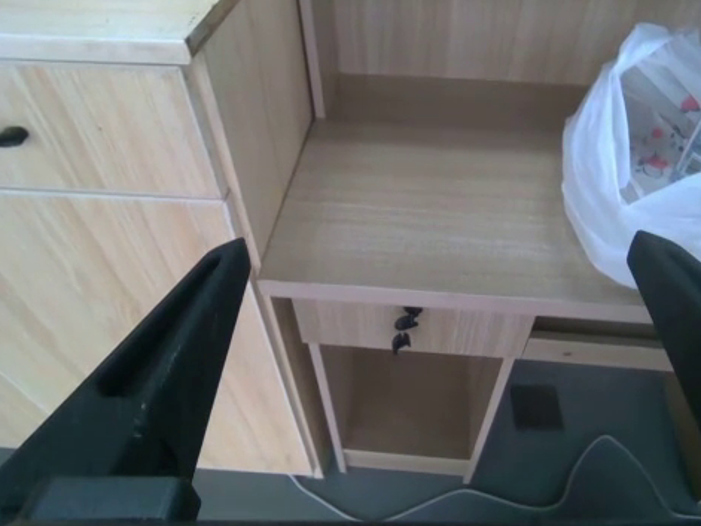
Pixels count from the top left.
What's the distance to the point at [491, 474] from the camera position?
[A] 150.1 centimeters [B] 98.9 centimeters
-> B
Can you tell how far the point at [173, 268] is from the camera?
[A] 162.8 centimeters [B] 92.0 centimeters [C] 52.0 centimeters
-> C
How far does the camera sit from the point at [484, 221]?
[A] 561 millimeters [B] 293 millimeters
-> A
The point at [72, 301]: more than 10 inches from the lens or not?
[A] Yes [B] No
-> A
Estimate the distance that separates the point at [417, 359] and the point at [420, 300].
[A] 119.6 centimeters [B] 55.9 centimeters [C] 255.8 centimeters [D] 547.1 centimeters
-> B
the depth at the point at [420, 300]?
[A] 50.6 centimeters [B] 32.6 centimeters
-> A
